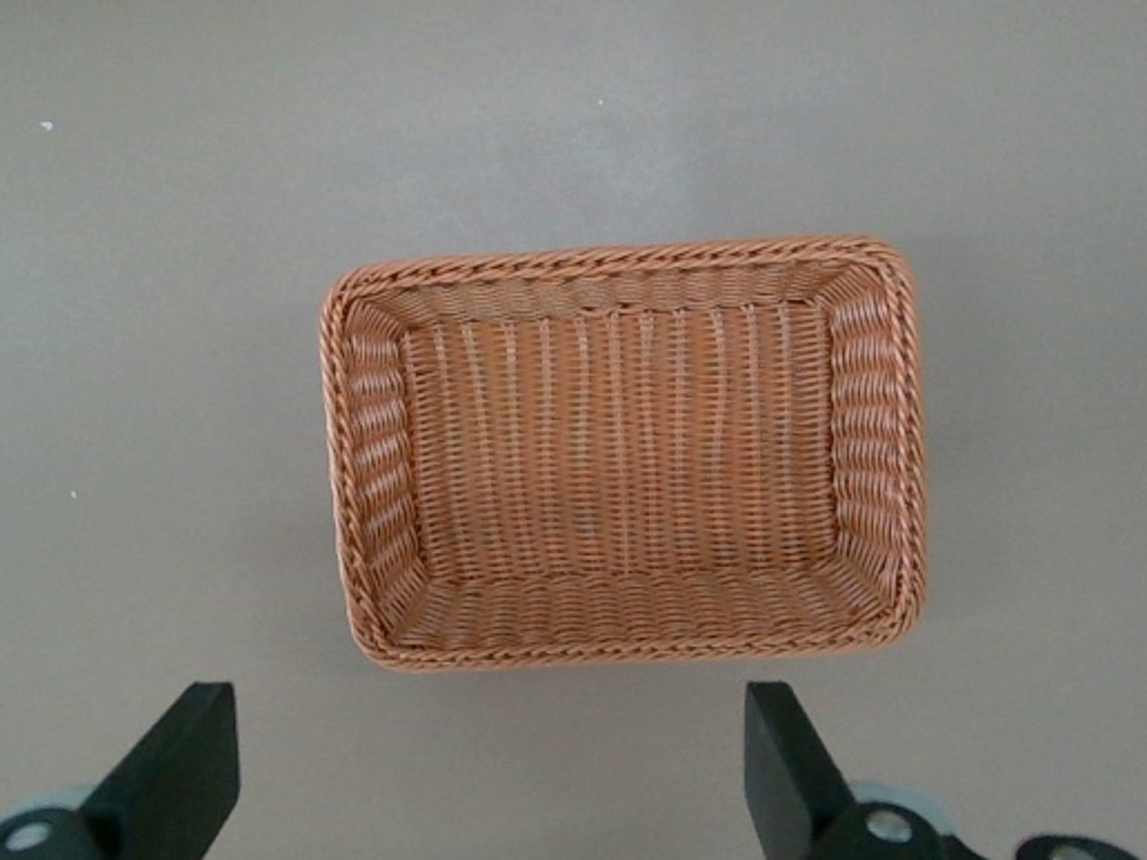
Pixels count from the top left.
**Judging by the image, how wide do you think the brown basket is, in centimeters?**
23.5 cm

**I'd like the distance from the camera to the brown basket. (in centimeters)**
55.5 cm

**How long is the brown basket, as best you can tell, in centimeters?**
33.3 cm

